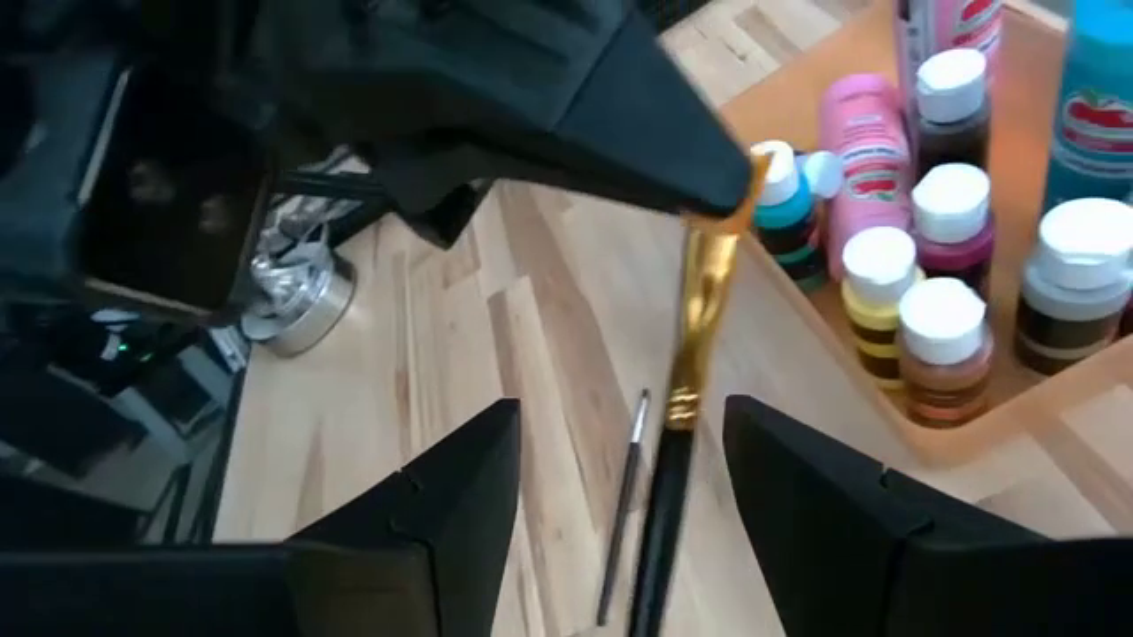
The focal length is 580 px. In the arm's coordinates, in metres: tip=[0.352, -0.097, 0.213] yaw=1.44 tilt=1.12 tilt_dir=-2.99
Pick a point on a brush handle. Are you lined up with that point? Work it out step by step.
Brush handle: at (675, 450)
Where the gripper would land if it went straight down: (657, 439)
Offset right in the image ≈ 0.002 m
Offset up in the image ≈ -0.002 m
Image right, in the arm's axes = (cos(yaw), sin(yaw)) = (cos(1.44), sin(1.44)) = (0.130, 0.991)
Image up, in the arm's axes = (-sin(yaw), cos(yaw)) = (-0.991, 0.130)
Move = offset right · image right + offset up · image up = 0.002 · (0.130, 0.991) + (-0.002) · (-0.991, 0.130) = (0.002, 0.002) m
New position = tip + move = (0.352, -0.097) + (0.002, 0.002) = (0.354, -0.095) m
Distance to move = √(0.002² + 0.002²) = 0.003 m
Lined up (within 0.02 m)? 0.003 < 0.02, so yes
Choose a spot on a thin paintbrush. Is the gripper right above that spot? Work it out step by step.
Thin paintbrush: at (710, 239)
Where the gripper would land if it went straight down: (657, 439)
Offset right in the image ≈ 0.023 m
Offset up in the image ≈ 0.027 m
Image right, in the arm's axes = (cos(yaw), sin(yaw)) = (cos(1.44), sin(1.44)) = (0.130, 0.991)
Image up, in the arm's axes = (-sin(yaw), cos(yaw)) = (-0.991, 0.130)
Move = offset right · image right + offset up · image up = 0.023 · (0.130, 0.991) + 0.027 · (-0.991, 0.130) = (-0.024, 0.026) m
New position = tip + move = (0.352, -0.097) + (-0.024, 0.026) = (0.328, -0.071) m
Distance to move = √((-0.024)² + 0.026²) = 0.035 m
Lined up (within 0.02 m)? 0.035 ≥ 0.02, so no
